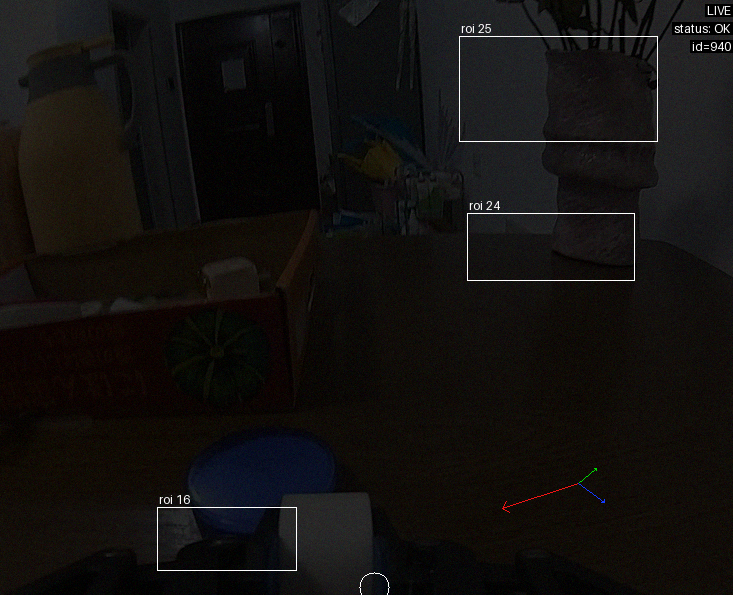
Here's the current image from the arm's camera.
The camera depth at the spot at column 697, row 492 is 19.0 cm.
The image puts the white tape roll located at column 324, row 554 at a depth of 10.0 cm.
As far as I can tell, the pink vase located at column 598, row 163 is 47.8 cm from the camera.
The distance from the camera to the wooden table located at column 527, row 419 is 25.5 cm.
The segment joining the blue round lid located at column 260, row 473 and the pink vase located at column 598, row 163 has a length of 45.8 cm.
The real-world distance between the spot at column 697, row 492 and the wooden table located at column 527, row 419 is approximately 10.1 cm.
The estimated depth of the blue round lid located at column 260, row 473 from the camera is 20.1 cm.
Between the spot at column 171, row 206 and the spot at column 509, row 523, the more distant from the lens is the spot at column 171, row 206.
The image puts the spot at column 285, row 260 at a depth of 47.0 cm.
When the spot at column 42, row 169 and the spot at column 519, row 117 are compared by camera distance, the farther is the spot at column 519, row 117.
